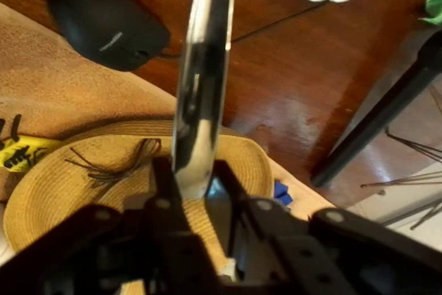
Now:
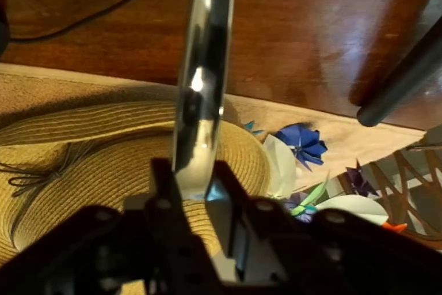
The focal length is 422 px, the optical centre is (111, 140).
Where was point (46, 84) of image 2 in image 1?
[146, 96]
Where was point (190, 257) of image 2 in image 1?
on the gripper
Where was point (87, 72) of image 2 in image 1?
[173, 94]
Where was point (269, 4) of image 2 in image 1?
[295, 67]
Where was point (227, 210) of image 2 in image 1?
on the gripper
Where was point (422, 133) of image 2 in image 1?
hidden
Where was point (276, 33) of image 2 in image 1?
[290, 90]
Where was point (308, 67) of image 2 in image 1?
[295, 125]
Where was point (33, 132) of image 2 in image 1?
[134, 128]
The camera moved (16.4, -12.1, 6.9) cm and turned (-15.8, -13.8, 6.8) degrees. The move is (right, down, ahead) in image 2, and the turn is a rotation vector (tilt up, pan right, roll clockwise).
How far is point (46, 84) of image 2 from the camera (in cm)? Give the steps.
Same point in image 1: (146, 96)
Lens distortion: small
Without the rotation = (146, 96) rotated by (15.8, 13.8, -6.8) degrees = (246, -45)
Parallax in x = 246 − 46 = 200 px
Pixels from centre = 246 − 111 = 135 px
Depth = (focal length × move right − pixels from centre × move ahead) / parallax = (422 × 16.4 − 135 × 6.9) / 200 = (6920.8 − 931.5) / 200 = 5989.3 / 200 = 29.9 cm
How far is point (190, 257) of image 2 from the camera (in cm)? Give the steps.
Same point in image 1: it moves with the camera, so can't triangulate
Depth by eye ≈ 9.6 cm
